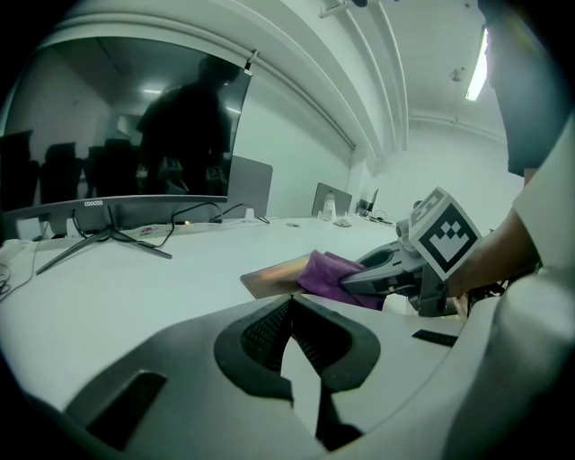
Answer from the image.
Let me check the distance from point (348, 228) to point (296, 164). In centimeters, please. It comes to 66.6 centimeters.
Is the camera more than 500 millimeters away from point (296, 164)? yes
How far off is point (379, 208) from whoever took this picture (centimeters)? It's roughly 246.4 centimeters from the lens.
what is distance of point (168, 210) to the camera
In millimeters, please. Its depth is about 335 millimeters.
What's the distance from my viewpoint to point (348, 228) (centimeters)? Approximately 81.1 centimeters.
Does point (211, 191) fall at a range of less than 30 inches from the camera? yes
